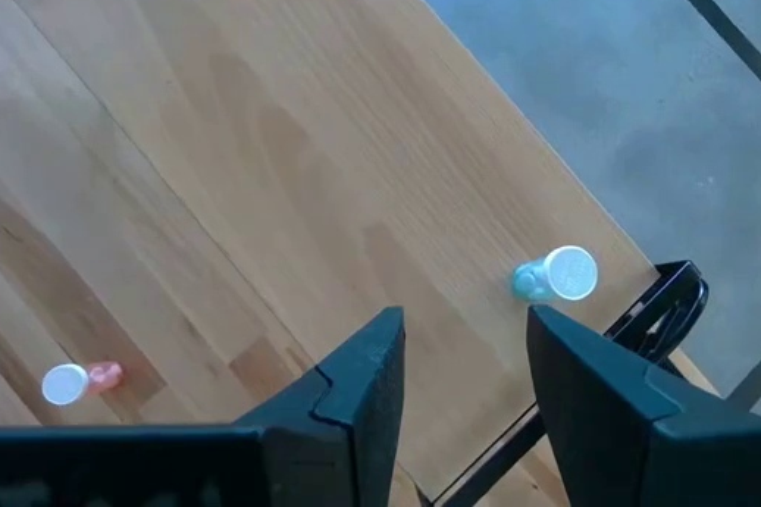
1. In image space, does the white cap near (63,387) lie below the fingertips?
Yes.
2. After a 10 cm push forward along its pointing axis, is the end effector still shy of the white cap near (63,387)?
Yes.
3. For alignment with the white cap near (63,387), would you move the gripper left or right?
From what I can see, left.
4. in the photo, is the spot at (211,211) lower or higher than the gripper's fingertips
The spot at (211,211) is higher in the photo.
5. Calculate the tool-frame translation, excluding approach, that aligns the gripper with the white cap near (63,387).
Go 25.6 cm left and 14.5 cm down.
